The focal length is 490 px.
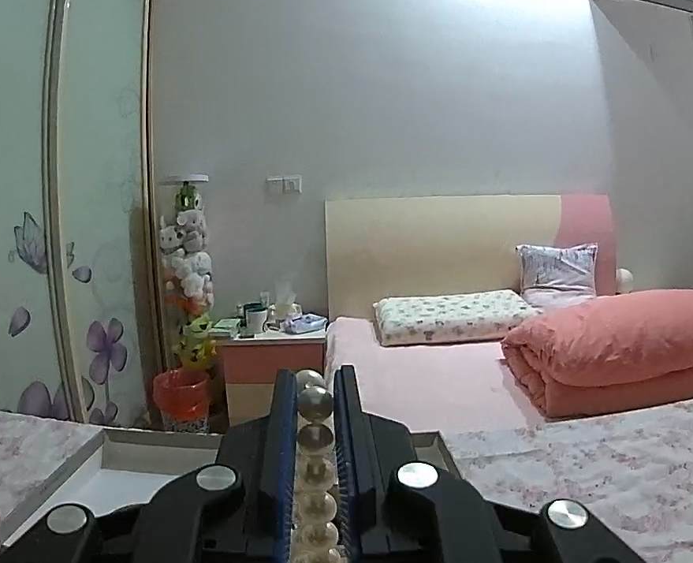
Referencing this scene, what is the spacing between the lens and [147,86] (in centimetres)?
221.7

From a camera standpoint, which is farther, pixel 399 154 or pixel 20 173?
pixel 399 154

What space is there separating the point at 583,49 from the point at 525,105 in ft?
1.75

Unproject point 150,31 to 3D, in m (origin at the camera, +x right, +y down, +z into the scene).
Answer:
(-1.032, -1.331, 2.207)

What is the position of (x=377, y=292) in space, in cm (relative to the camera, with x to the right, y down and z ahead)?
(14.3, 5.0, 227.5)

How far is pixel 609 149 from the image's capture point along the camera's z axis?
2.28 metres

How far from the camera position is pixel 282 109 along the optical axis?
2264 millimetres

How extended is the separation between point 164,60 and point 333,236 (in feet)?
4.24

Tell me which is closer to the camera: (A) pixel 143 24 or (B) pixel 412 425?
(B) pixel 412 425

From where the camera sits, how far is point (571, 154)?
2.28 meters

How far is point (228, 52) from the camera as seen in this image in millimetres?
2228

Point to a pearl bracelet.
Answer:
(316, 521)

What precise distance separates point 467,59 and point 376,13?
516mm

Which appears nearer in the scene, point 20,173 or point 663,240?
point 20,173

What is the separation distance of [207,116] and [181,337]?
1098 millimetres

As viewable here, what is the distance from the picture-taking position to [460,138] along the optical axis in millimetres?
2276

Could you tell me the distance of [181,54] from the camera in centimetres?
222.5

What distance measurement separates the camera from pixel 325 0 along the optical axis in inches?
86.54
